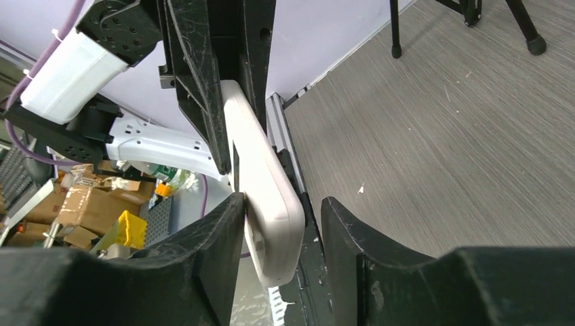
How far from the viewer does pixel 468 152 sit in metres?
0.408

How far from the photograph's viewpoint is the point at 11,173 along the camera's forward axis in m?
0.705

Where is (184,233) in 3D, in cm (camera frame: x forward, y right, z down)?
(8.8, -3.1, 2.1)

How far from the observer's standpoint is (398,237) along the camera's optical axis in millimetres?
421

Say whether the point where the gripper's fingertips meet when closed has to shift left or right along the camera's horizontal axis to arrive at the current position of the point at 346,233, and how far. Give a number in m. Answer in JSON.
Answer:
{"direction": "right", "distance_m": 0.021}

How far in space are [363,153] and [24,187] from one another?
2.484 feet

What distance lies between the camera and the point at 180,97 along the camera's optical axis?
0.215m

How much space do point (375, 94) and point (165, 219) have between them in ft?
2.229

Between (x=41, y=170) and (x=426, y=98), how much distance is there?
736 mm

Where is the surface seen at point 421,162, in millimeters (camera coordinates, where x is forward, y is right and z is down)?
(447, 202, -2)

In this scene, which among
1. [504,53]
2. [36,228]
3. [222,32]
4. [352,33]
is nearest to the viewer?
[222,32]

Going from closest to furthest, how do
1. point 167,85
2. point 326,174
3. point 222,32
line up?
point 222,32 < point 167,85 < point 326,174

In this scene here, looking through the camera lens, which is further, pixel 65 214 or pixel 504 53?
pixel 65 214

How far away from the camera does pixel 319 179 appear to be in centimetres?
56.7

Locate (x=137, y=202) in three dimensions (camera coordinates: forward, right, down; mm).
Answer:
(2882, -1496, 383)

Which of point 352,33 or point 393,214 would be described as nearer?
point 393,214

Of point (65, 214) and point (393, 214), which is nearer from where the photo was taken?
point (393, 214)

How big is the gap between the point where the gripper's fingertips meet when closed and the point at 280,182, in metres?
0.027

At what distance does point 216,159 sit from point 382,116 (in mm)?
420

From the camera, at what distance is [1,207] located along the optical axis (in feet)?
2.436

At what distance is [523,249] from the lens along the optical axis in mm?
34

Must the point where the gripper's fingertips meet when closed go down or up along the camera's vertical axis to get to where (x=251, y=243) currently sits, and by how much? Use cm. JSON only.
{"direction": "down", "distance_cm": 2.2}

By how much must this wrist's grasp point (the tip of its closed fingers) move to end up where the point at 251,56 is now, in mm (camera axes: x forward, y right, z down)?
(32, -20, -84)

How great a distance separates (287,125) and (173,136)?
0.301m

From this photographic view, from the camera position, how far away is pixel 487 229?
0.354 meters

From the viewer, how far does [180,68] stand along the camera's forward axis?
0.658ft

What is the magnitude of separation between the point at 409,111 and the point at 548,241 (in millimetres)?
265
